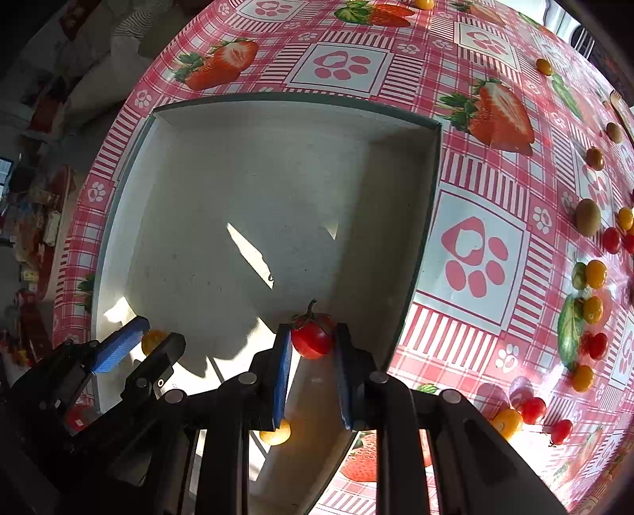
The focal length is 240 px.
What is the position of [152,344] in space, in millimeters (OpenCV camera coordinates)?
(-108, 51, 136)

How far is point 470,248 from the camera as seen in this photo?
118 mm

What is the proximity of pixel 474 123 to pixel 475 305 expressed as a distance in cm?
12.5

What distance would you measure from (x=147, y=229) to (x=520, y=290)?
276mm

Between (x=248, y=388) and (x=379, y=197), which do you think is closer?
(x=248, y=388)

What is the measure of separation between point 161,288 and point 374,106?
0.185 metres

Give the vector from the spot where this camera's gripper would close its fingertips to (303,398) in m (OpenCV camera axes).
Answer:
(-0.006, 0.040, 0.002)

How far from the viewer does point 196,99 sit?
129 mm

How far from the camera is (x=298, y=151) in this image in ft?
0.467

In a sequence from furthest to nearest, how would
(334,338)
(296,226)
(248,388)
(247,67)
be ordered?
(247,67)
(296,226)
(334,338)
(248,388)

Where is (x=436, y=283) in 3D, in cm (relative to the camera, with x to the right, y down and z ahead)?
(6.9, 0.7, 12.3)

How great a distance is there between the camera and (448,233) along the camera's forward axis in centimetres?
12.2

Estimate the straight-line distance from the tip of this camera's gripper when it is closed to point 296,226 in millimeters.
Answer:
63

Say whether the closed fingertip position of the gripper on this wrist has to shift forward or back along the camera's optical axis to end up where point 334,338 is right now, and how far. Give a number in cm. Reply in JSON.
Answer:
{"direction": "back", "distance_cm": 1.9}

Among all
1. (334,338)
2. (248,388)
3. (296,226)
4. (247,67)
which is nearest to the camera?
(248,388)

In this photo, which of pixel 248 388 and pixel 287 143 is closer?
pixel 248 388

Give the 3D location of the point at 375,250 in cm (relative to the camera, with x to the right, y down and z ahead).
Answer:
(3.5, -1.0, 12.9)

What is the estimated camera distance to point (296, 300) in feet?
0.446

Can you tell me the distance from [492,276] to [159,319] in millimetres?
229

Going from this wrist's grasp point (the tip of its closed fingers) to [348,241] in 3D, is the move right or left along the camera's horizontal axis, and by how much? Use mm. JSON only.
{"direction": "right", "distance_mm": 20}

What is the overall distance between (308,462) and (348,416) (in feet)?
0.338

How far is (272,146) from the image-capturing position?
0.481 ft

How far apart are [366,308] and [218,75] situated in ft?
0.815

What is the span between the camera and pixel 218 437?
0.163 ft

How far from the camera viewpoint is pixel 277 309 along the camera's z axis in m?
0.138

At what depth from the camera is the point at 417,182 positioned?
0.411 feet
